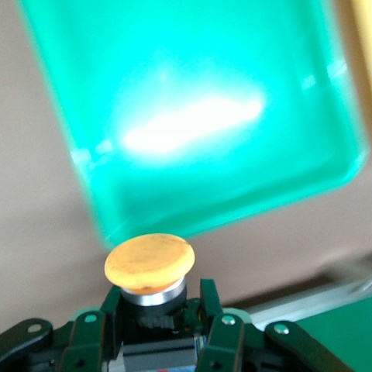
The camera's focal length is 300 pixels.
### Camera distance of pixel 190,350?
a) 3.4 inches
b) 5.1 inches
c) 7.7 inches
b

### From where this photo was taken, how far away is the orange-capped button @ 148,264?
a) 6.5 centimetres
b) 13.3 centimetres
b

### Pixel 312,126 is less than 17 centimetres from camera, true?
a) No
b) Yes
a

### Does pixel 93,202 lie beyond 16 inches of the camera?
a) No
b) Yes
a

